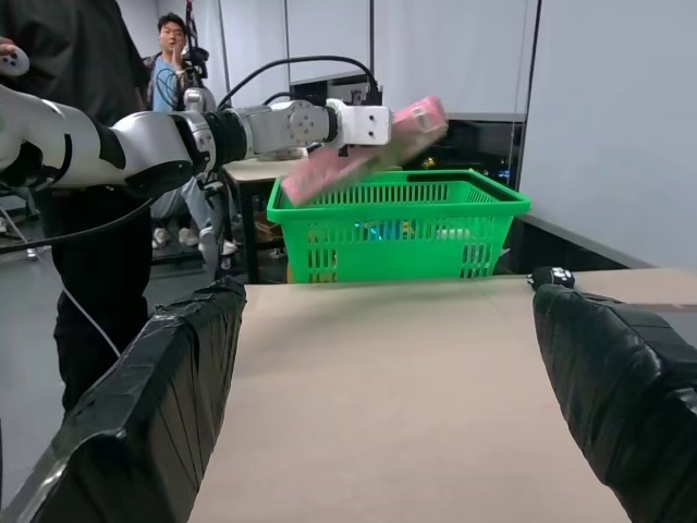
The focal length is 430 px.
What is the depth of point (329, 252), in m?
0.65
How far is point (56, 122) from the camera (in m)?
0.31
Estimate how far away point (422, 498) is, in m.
0.30
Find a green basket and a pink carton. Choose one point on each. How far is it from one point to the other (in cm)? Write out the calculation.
Green basket: pixel (400, 223), depth ≈ 64.3 cm
Pink carton: pixel (419, 124), depth ≈ 54.5 cm
Offset in the image plane ≈ 11.9 cm
Depth offset = 64.3 - 54.5 = 9.8 cm
Distance = √(offset in the image plane² + depth offset²) = √(11.9² + 9.8²) = 15.4 cm
